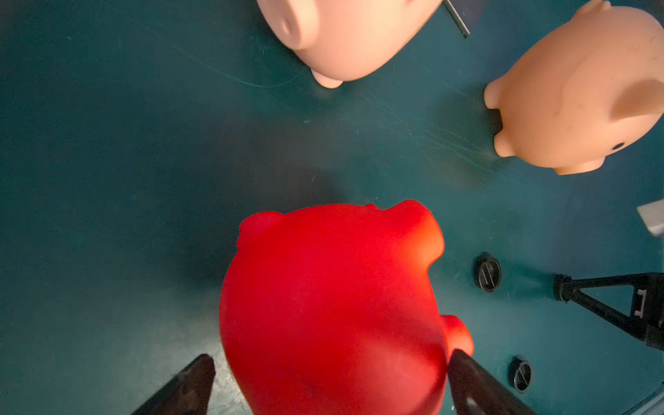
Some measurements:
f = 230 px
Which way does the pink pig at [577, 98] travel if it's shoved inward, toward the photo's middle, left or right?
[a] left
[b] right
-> a
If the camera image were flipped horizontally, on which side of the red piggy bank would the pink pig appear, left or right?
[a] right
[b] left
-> b
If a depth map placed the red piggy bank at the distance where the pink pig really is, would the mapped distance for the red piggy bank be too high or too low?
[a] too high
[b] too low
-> a
